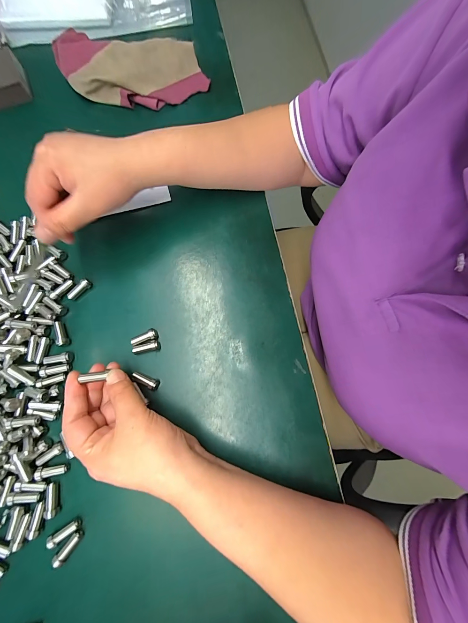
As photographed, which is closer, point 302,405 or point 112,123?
point 302,405

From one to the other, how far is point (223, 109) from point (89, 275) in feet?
0.922

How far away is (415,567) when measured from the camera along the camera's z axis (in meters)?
0.178

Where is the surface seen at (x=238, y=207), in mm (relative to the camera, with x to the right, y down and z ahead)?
(6, -122, 306)

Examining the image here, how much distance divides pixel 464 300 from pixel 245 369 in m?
0.180

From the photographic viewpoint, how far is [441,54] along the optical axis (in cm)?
16.8

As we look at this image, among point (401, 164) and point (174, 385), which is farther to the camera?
point (174, 385)

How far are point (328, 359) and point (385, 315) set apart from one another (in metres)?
0.081

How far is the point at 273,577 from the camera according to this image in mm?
183

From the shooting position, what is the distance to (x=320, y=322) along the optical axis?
0.279 metres

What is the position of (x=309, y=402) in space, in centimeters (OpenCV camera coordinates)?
(7.5, 9.1, 26.0)

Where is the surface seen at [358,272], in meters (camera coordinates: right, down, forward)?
(0.109, -0.034, 0.228)

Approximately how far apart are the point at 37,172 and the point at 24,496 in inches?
11.08

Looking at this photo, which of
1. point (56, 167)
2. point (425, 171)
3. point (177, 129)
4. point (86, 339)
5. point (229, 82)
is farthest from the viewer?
point (229, 82)

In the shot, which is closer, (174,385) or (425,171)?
(425,171)

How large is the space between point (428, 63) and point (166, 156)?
0.203 metres

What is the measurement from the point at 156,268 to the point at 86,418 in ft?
0.533

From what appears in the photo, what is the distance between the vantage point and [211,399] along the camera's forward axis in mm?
260

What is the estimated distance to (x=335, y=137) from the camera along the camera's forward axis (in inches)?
10.01

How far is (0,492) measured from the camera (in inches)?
9.20

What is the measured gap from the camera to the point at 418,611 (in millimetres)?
164

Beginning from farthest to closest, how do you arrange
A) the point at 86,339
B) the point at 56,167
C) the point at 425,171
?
the point at 86,339
the point at 56,167
the point at 425,171

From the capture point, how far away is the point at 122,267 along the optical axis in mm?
298
